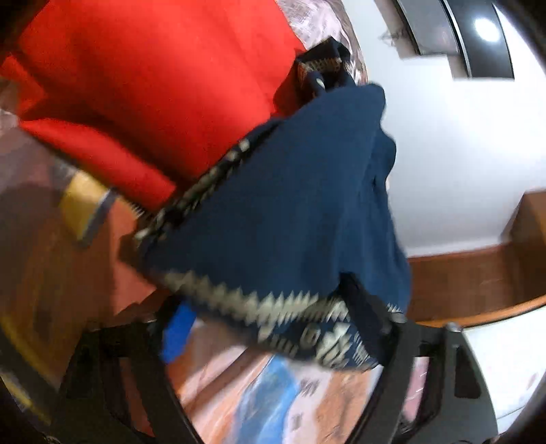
### What is the depth separation between the spot at (118, 262) and the spot at (236, 342), the farther of the two (centimetres)?
By about 2.8 centimetres.

### How far does the camera sit from the spot at (399, 96) (centimetres)?
94.3 centimetres from the camera.

### how far away is the spot at (402, 159) from the camera in this shot
[centimetres]
The camera is 126.2 centimetres from the spot at (402, 159).

